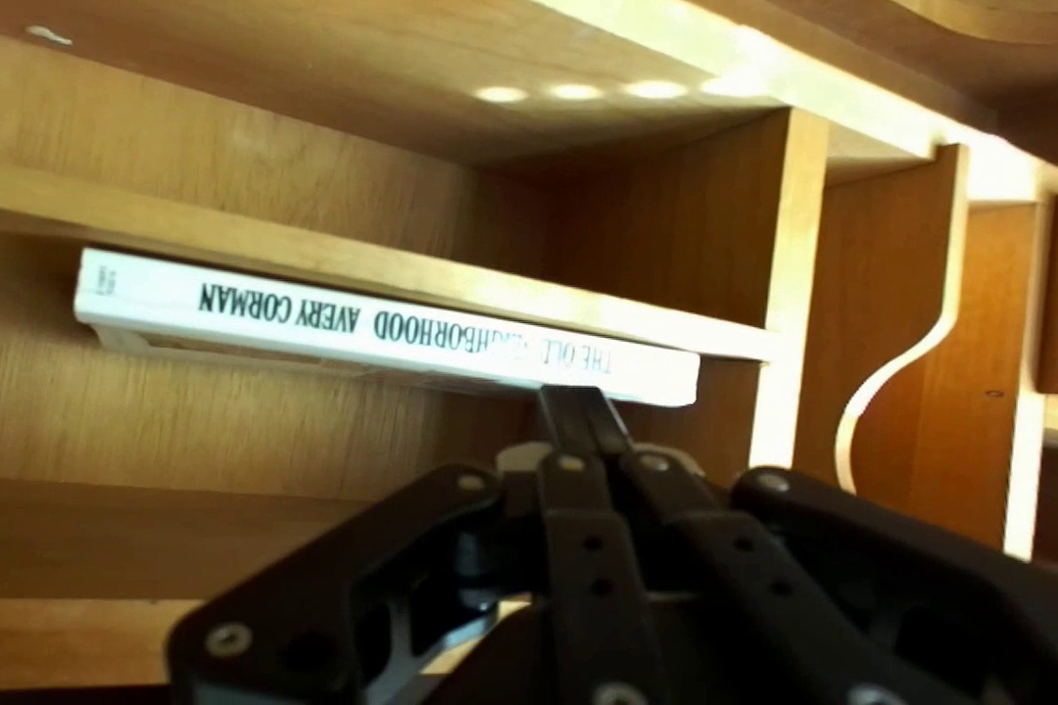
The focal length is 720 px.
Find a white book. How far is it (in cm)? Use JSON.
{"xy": [168, 309], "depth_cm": 16.8}
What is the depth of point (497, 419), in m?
0.346
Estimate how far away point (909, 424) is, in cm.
32.0
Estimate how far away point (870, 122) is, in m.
0.246
